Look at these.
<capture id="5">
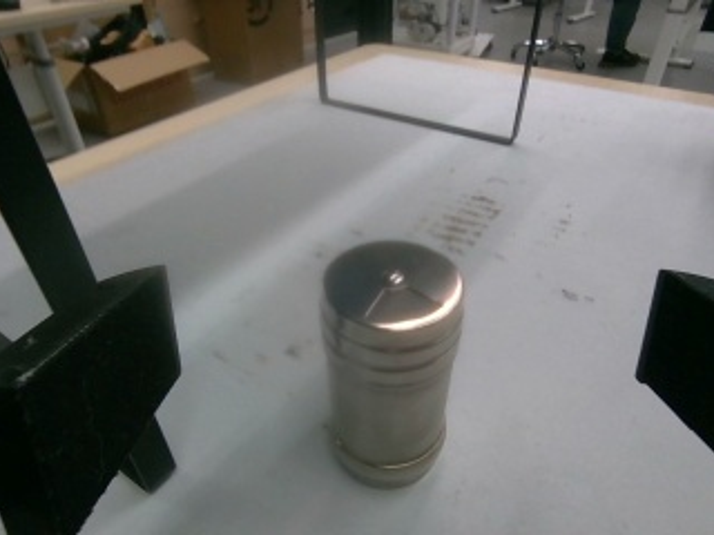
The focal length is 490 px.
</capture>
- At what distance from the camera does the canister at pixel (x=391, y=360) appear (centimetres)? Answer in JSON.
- {"estimate_cm": 12.8}
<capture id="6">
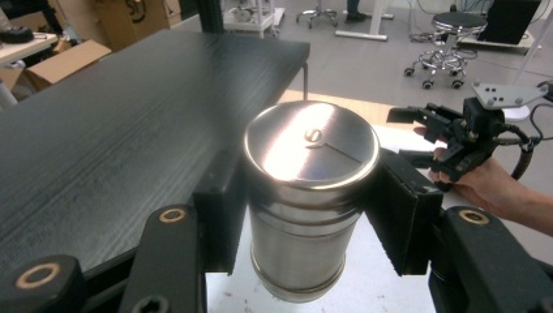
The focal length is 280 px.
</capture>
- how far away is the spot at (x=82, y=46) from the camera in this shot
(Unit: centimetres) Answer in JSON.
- {"estimate_cm": 190.3}
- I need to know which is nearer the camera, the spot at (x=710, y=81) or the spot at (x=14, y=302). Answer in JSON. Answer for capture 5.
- {"estimate": "spot at (x=14, y=302)"}
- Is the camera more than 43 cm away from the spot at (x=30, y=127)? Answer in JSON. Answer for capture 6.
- {"estimate": false}
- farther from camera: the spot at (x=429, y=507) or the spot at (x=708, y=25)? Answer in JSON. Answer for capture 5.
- {"estimate": "spot at (x=708, y=25)"}
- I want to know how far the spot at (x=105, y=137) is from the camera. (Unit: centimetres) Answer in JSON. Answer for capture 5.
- {"estimate_cm": 212.7}
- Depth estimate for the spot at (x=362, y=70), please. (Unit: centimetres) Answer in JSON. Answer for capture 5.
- {"estimate_cm": 58.5}
